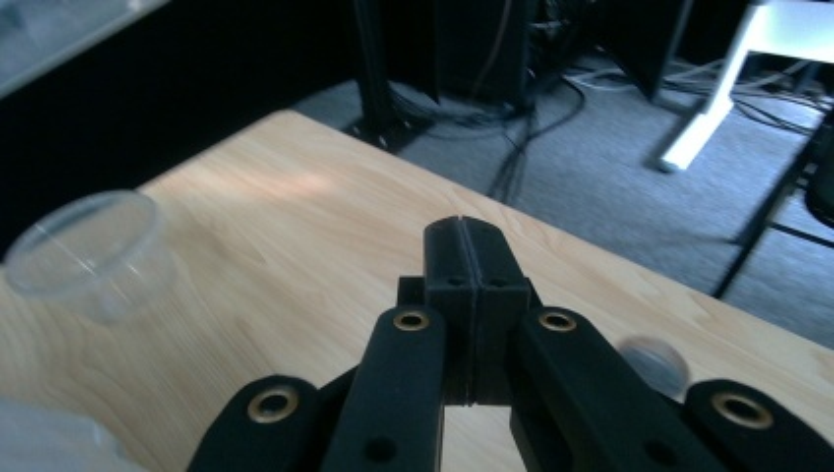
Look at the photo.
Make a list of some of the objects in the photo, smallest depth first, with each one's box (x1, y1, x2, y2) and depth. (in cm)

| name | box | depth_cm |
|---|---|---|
| clear plastic cup | [618, 336, 690, 399] | 29.9 |
| clear plastic cup | [4, 191, 175, 323] | 39.6 |
| white table leg | [659, 6, 763, 171] | 132.4 |
| black computer tower | [435, 0, 539, 104] | 145.8 |

